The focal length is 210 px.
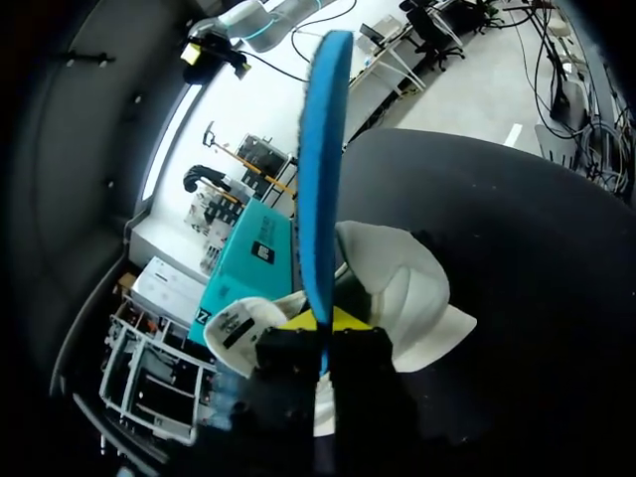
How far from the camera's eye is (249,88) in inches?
93.90

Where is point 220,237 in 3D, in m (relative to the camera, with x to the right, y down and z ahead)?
(-1.697, 0.046, 3.192)

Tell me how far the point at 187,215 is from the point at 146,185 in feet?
3.308

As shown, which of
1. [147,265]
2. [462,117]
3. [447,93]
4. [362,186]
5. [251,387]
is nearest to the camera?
[251,387]

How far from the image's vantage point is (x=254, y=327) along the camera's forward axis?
14.6 cm

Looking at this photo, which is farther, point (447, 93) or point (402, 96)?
point (402, 96)

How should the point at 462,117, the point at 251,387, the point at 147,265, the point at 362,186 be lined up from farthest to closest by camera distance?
1. the point at 147,265
2. the point at 462,117
3. the point at 362,186
4. the point at 251,387

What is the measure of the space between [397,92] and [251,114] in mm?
2268

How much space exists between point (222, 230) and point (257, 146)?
4.801 feet

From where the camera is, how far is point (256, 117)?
2.614 m

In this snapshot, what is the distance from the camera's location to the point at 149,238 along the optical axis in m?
2.869

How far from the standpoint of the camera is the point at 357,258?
119 millimetres

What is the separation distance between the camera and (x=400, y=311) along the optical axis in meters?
0.105

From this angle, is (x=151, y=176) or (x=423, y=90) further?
(x=151, y=176)

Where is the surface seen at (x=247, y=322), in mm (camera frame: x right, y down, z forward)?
(-58, 69, 145)

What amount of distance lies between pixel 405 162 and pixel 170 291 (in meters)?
3.668

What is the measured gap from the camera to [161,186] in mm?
2958

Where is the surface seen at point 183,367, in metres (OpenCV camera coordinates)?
(-2.096, 2.007, 2.151)

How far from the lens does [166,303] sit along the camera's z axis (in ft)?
8.042

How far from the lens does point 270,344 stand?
6.5 centimetres

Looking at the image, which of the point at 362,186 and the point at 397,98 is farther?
the point at 397,98

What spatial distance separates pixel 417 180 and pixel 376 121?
10.448ft

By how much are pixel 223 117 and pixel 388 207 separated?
10.640ft
